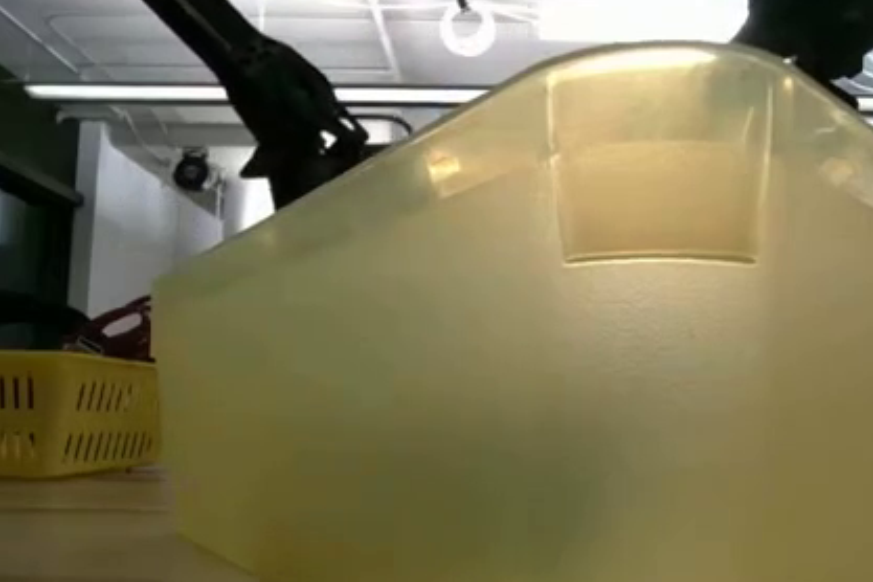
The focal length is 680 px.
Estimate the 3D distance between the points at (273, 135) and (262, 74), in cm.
4.8
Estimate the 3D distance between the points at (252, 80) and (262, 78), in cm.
0.8
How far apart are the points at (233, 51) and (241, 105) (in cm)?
4.3
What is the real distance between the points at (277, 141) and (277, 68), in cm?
5.7
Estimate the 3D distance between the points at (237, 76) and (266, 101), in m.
0.03
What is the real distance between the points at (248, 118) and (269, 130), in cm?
2.7
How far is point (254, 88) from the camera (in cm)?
51.1
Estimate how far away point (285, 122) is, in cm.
51.8
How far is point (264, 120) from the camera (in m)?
0.54
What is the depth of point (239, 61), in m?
0.51
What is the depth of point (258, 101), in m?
0.52
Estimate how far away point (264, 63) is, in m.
0.51
